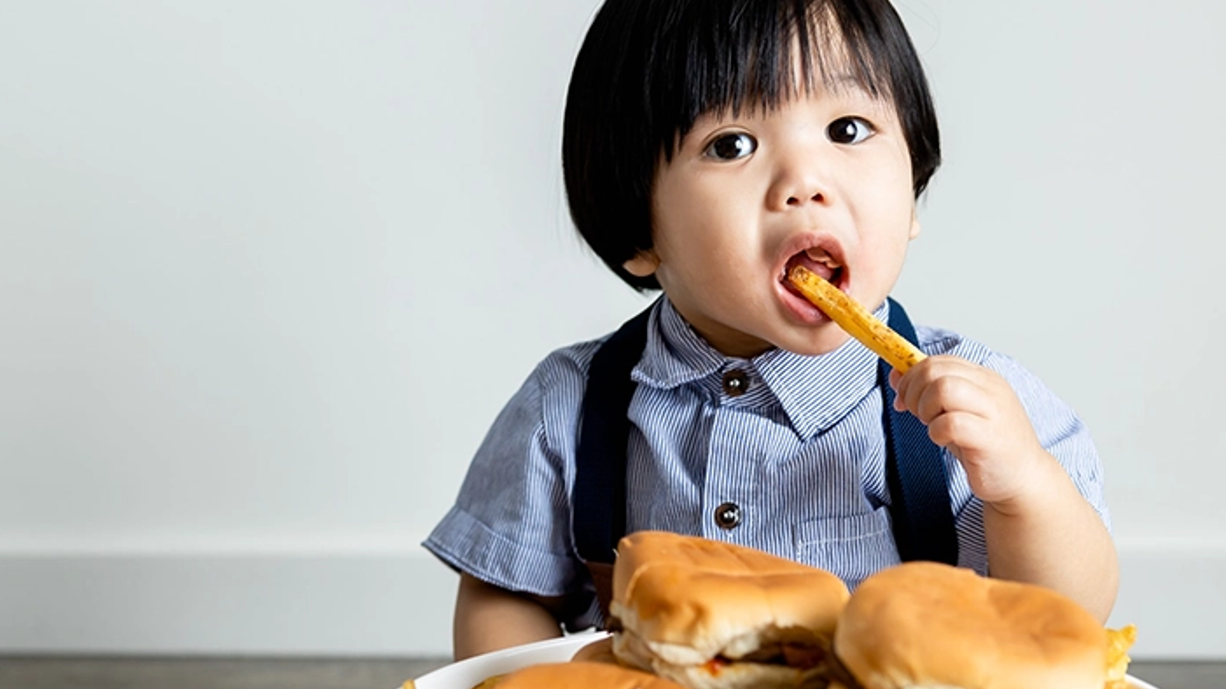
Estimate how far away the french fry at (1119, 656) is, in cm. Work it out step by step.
Edge pixels: (1123, 626), (1121, 681)
Real size ≈ 2.4 cm
Size in the image = √((1123 − 1121)² + (681 − 626)²) = 55 px
Focal length ≈ 1710 px
Depth = focal length × real size / size in the image = 1710 × 2.4 / 55 = 74.6 cm
